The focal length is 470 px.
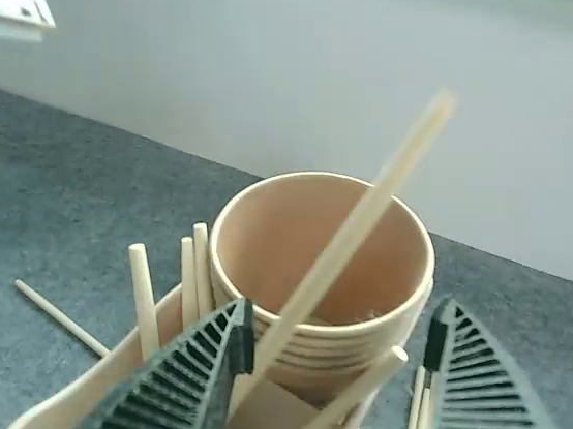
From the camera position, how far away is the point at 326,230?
0.21 meters

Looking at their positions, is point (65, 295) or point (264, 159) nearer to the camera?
point (65, 295)

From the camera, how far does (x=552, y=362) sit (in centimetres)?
35.2

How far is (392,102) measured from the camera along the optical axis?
427 millimetres

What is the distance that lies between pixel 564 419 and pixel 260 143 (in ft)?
1.20

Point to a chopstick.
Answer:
[365,228]

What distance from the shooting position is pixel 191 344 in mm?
105

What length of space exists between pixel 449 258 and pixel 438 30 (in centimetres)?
20.0

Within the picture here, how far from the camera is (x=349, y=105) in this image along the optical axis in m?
0.45

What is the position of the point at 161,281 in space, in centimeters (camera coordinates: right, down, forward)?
(-9.7, 5.2, 36.3)

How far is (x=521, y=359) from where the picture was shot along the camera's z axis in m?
0.35

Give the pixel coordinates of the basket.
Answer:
(77, 403)

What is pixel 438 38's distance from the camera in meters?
0.38

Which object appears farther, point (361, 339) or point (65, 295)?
point (65, 295)

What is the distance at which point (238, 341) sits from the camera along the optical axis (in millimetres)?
114

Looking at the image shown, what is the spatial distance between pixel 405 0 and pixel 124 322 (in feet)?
1.08

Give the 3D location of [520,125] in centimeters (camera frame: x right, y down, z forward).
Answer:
(19.6, -7.4, 39.0)

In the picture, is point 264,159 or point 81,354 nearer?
point 81,354

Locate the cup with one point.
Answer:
(262, 228)

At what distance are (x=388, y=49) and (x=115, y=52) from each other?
0.31 meters
